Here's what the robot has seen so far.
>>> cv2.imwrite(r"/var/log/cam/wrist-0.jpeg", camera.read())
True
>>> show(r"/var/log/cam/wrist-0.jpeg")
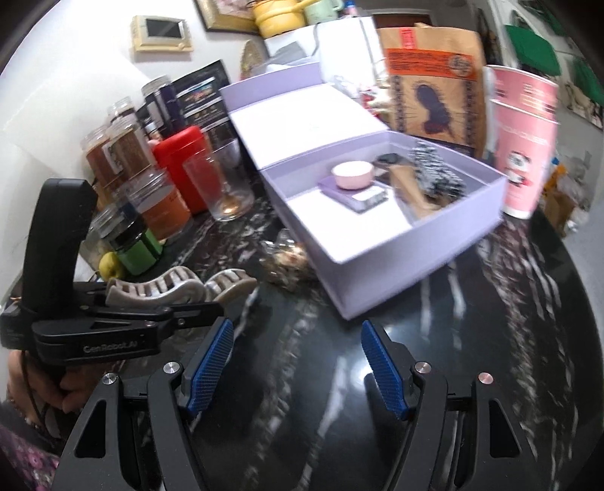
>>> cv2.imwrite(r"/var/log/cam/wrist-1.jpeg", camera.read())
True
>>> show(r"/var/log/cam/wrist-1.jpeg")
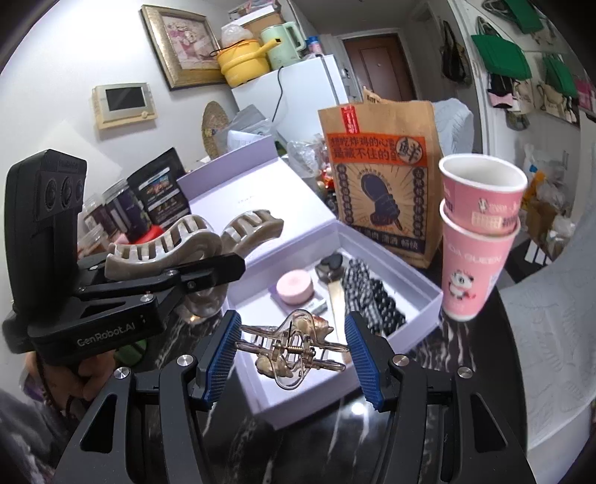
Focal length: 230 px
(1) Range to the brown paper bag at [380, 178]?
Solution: Estimated at 273 mm.
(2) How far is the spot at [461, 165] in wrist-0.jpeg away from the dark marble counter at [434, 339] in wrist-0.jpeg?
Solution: I'd say 215 mm.
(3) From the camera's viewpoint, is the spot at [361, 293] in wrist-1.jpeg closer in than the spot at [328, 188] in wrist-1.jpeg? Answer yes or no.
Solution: yes
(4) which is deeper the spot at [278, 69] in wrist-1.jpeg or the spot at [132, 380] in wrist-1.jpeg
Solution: Farther: the spot at [278, 69] in wrist-1.jpeg
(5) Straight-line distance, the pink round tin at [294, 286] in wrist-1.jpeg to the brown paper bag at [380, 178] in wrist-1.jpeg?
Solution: It comes to 183 mm.
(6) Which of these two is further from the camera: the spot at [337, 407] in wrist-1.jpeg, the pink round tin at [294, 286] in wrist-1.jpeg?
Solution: Farther: the pink round tin at [294, 286] in wrist-1.jpeg
